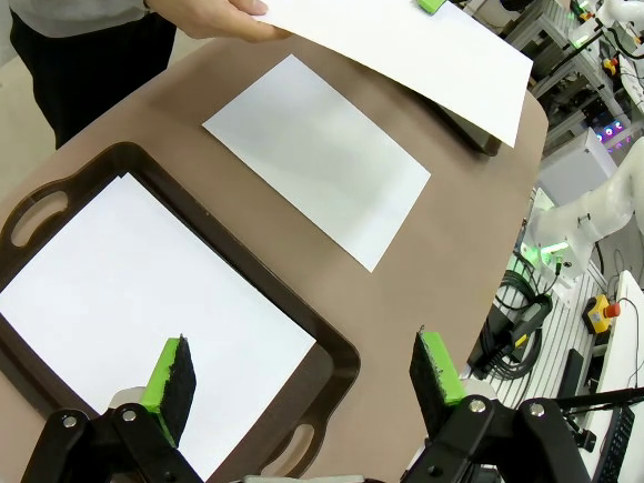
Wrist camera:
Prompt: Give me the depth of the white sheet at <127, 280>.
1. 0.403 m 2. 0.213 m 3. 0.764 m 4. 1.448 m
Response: 1

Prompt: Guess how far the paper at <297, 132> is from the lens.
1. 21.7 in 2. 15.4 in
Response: 1

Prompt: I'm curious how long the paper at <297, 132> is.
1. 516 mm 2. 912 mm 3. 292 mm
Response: 3

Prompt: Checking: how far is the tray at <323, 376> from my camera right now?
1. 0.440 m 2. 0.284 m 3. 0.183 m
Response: 1

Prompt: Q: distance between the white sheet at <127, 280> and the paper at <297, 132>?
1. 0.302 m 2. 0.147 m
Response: 1

